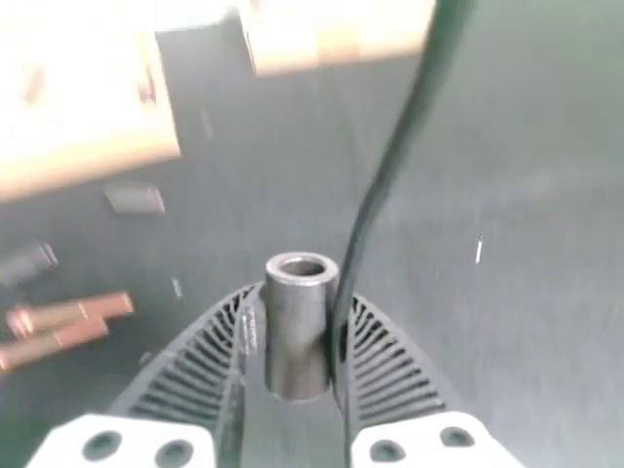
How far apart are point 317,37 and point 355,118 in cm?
8.6

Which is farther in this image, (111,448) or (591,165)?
(591,165)

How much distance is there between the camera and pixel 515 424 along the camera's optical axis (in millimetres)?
254

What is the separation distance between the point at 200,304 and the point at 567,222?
261 millimetres

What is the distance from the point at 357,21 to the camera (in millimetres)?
395

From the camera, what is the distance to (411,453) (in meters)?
0.073

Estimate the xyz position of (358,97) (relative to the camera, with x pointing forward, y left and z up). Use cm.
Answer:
(38.7, -4.5, 11.3)

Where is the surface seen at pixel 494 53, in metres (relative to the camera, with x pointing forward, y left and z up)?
(0.396, -0.167, 0.154)

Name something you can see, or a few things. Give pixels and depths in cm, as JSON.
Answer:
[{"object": "sleeve", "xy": [297, 332], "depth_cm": 11.7}]

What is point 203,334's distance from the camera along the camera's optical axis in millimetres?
105

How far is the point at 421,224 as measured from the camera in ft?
1.056

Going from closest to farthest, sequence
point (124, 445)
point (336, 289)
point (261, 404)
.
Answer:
1. point (124, 445)
2. point (336, 289)
3. point (261, 404)

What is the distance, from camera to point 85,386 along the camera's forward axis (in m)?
0.288

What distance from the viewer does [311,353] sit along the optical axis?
4.70 inches

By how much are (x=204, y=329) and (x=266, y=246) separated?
22.0 centimetres

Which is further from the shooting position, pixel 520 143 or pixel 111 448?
pixel 520 143

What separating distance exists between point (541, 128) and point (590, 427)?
21.8 centimetres

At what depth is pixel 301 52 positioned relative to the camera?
0.402 meters
